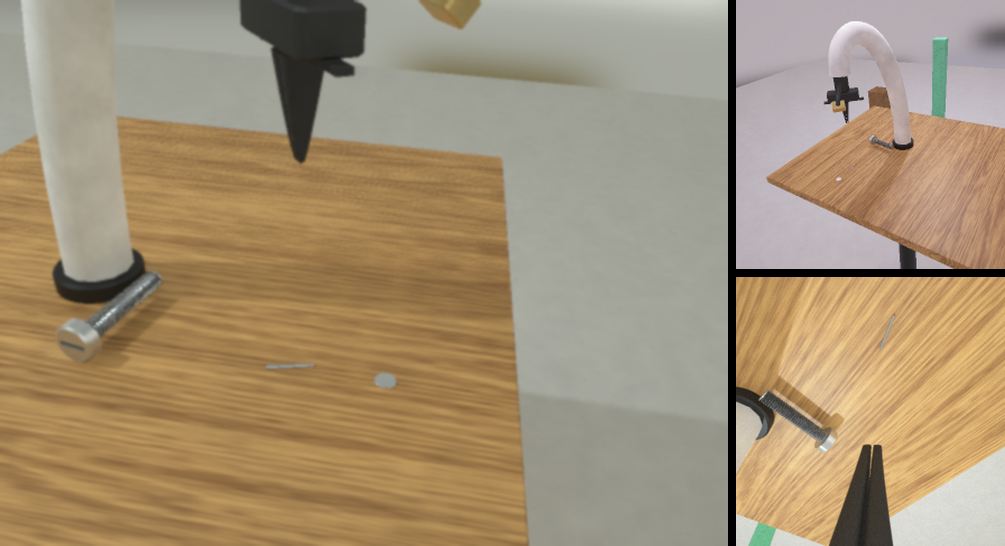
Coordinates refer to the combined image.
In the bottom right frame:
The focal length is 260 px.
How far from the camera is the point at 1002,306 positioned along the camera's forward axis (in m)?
0.270

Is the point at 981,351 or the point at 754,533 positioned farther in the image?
the point at 754,533

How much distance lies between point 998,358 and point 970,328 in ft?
0.186

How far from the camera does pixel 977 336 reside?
0.959ft

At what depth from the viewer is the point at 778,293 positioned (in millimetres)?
282

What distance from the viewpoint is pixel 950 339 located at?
0.297 metres

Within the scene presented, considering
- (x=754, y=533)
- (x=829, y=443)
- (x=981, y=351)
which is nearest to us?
(x=981, y=351)

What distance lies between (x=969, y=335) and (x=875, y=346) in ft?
0.363

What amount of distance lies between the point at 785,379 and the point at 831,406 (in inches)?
2.86

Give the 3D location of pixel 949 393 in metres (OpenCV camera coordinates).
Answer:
(0.108, -0.024, 0.345)

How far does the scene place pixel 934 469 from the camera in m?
0.446

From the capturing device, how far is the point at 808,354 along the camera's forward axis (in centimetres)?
32.4

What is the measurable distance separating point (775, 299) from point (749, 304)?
0.031 m

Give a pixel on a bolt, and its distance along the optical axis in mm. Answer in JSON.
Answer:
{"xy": [801, 422], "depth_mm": 364}

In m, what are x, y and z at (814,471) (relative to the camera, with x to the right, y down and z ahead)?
(-0.103, 0.111, 0.474)

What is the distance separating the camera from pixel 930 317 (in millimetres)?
283

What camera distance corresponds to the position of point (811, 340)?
0.313m

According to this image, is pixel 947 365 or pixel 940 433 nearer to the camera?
pixel 947 365
